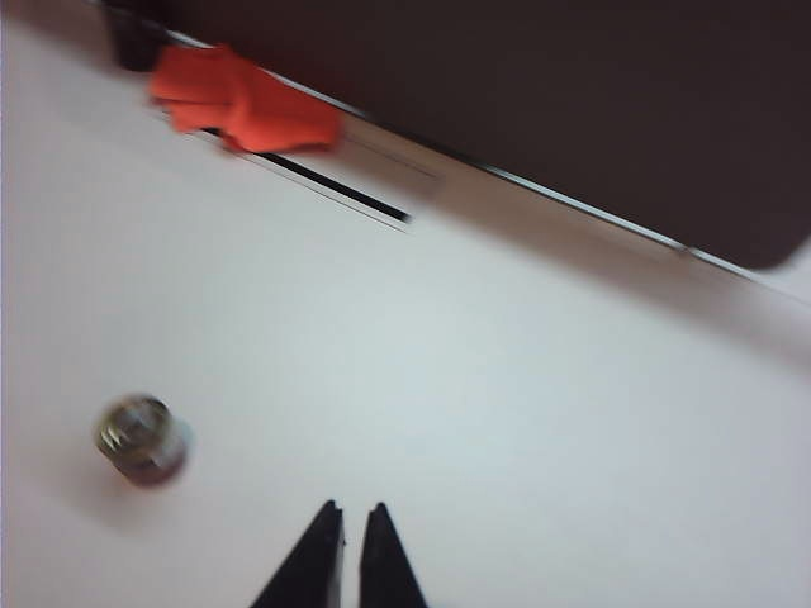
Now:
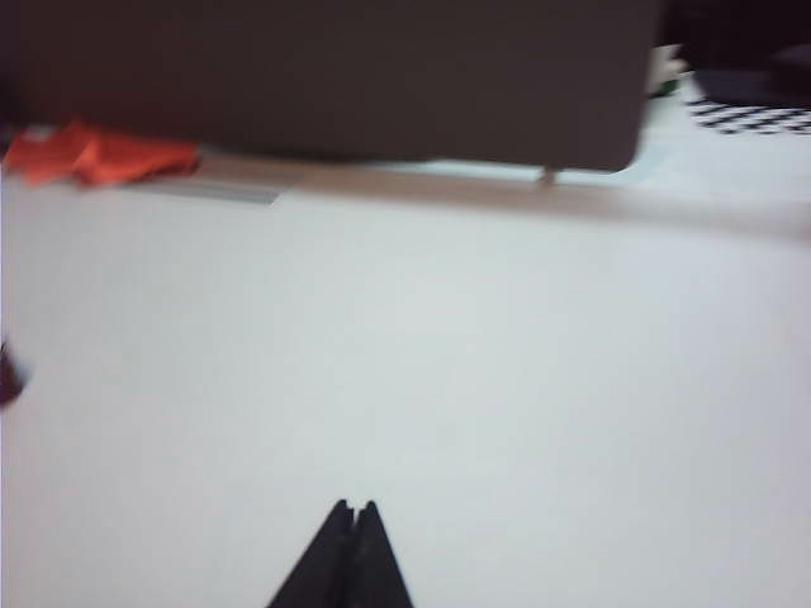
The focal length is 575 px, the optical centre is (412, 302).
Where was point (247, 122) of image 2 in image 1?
[396, 105]
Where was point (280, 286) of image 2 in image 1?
[409, 363]
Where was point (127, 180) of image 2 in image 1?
[272, 150]
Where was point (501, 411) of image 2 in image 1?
[575, 580]
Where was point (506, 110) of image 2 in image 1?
[668, 184]
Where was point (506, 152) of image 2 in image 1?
[653, 216]
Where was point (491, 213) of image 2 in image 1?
[617, 291]
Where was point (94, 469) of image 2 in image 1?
[265, 564]
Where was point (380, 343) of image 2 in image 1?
[488, 468]
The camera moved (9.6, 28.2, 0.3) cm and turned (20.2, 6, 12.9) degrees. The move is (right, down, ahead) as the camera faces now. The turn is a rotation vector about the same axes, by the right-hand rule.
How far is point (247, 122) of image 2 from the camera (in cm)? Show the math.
In image 1: (396, 105)
Lens distortion: small
Corrected for the turn = (396, 105) rotated by (-20.2, -6, -12.9) degrees = (318, 327)
Shift in y = 327 - 122 = 205 px
Pixels from centre = 327 - 302 = 25 px
Depth = (focal length × move down - pixels from centre × move ahead) / shift = (575 × 28.2 - 25 × 0.3) / 205 = (16215 - 7.5) / 205 = 16207.5 / 205 = 79.1 cm
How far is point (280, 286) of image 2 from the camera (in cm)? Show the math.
In image 1: (409, 363)
Lens distortion: small
Corrected for the turn = (409, 363) rotated by (-20.2, -6, -12.9) degrees = (385, 591)
Shift in y = 591 - 286 = 305 px
Pixels from centre = 591 - 302 = 289 px
Depth = (focal length × move down - pixels from centre × move ahead) / shift = (575 × 28.2 - 289 × 0.3) / 305 = (16215 - 86.7) / 305 = 16128.3 / 305 = 52.9 cm
